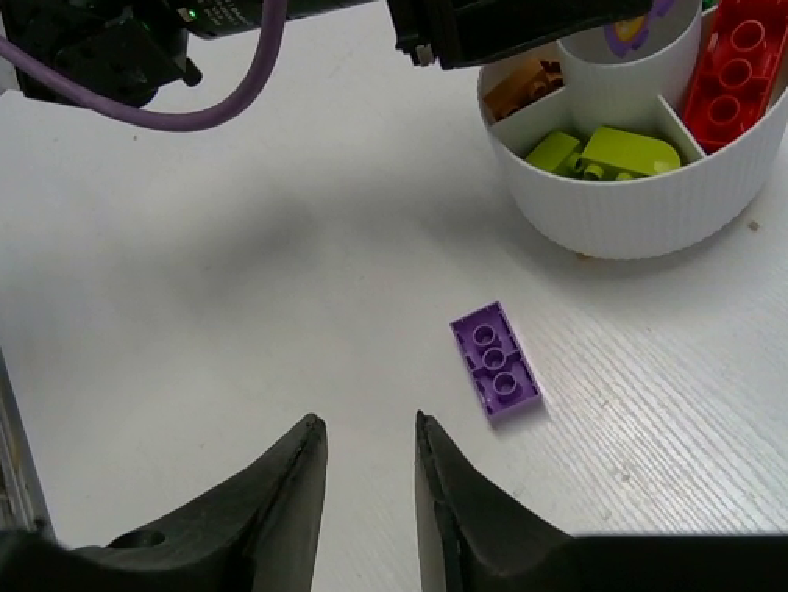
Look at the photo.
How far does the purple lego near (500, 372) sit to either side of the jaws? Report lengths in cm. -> right: 6.4 cm
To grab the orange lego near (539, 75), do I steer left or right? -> right
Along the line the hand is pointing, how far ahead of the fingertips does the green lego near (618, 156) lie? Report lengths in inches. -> 7.0 in
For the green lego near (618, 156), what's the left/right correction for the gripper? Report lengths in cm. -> right: 11.2 cm
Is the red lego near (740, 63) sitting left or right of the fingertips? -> right
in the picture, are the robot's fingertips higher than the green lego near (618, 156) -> no
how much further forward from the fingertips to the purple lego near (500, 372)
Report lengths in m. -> 0.131 m
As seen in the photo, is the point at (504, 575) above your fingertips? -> no
